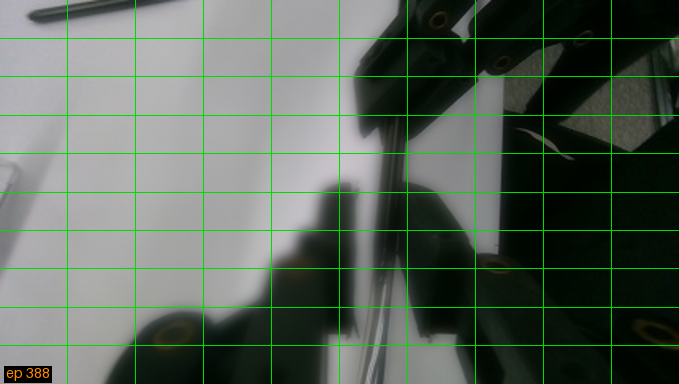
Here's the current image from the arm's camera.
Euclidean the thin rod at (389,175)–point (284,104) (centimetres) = 15
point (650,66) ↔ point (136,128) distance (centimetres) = 136
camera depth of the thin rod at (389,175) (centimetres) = 10
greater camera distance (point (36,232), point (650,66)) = point (650,66)
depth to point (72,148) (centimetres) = 21
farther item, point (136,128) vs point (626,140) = point (626,140)
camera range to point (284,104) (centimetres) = 23
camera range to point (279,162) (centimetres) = 22
